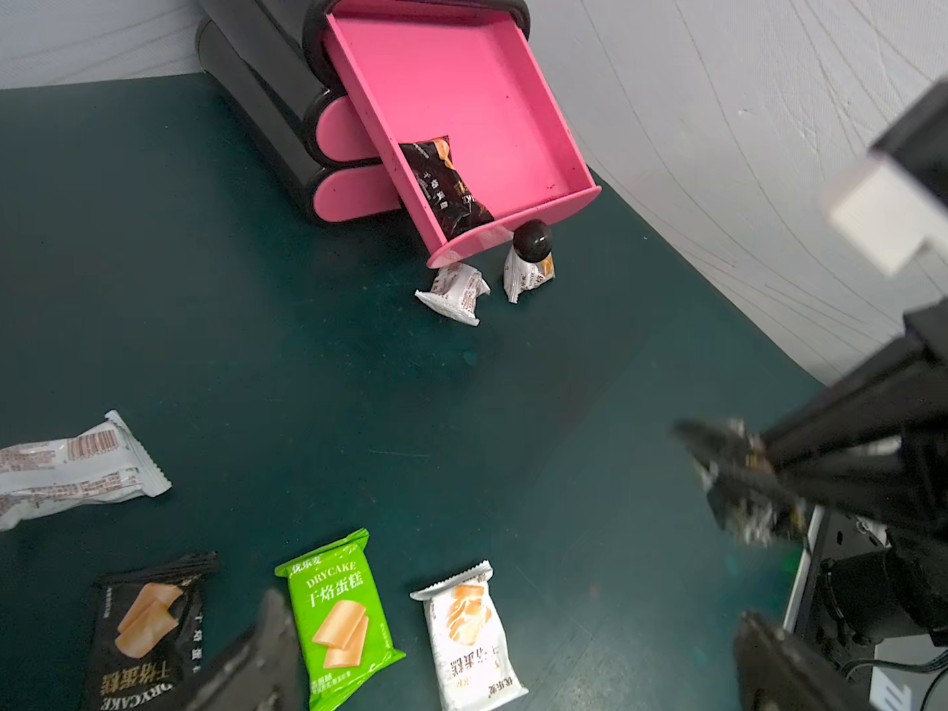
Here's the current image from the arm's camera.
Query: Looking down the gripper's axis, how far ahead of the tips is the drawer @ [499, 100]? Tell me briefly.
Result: Around 364 millimeters to go.
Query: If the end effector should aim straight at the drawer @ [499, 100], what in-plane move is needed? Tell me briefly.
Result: Just 15 millimeters to the left and 118 millimeters up.
